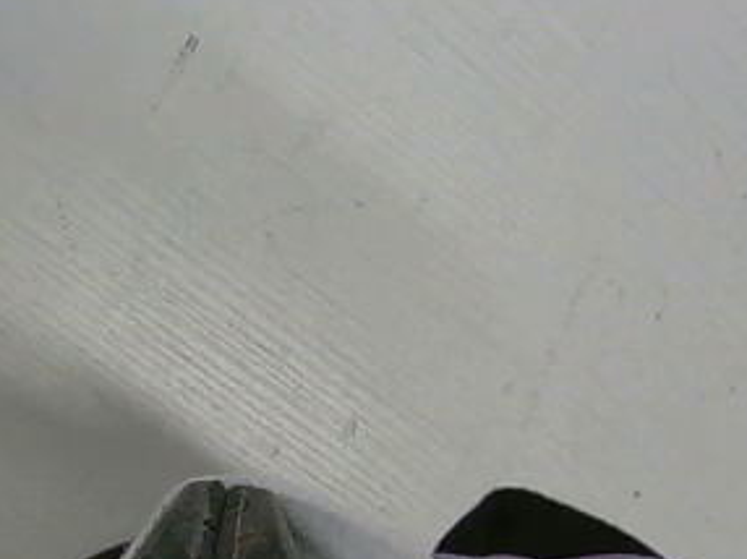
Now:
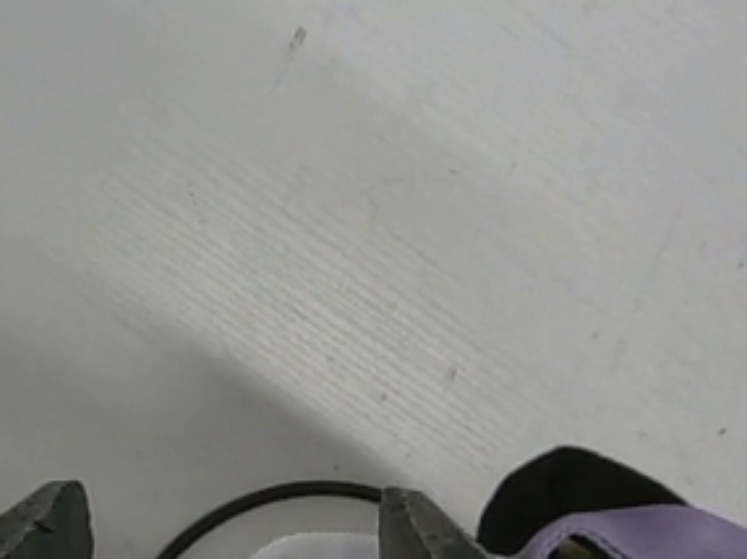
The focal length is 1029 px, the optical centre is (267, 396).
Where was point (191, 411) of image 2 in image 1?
[56, 463]
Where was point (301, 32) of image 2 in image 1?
[193, 41]
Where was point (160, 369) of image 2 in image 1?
[20, 415]
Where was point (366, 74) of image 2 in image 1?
[264, 91]
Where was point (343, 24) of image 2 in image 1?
[239, 34]
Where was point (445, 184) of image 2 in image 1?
[348, 216]
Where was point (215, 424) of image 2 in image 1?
[83, 479]
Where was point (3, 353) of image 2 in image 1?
out of view
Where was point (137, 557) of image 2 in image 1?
out of view
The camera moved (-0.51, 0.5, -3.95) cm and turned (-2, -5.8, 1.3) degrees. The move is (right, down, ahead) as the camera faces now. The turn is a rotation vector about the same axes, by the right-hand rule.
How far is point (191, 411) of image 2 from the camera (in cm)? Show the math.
In image 1: (56, 463)
Lens distortion: small
With the camera's turn undone = (56, 463) rotated by (2, 5.8, -1.3) degrees = (164, 430)
Shift in x = 164 - 191 = -27 px
Pixels from centre = 164 - 267 = -103 px
Depth = (focal length · move right - pixels from centre · move ahead) / shift = (1029 · (-0.51) - (-103) · (-3.95)) / (-27) = (-524.79 - 406.85) / (-27) = -931.64 / (-27) = 34.5 cm
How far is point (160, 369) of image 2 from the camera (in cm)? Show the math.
In image 1: (20, 415)
Lens distortion: small
With the camera's turn undone = (20, 415) rotated by (2, 5.8, -1.3) degrees = (128, 383)
Shift in x = 128 - 160 = -32 px
Pixels from centre = 128 - 267 = -139 px
Depth = (focal length · move right - pixels from centre · move ahead) / shift = (1029 · (-0.51) - (-139) · (-3.95)) / (-32) = (-524.79 - 549.05) / (-32) = -1073.84 / (-32) = 33.6 cm
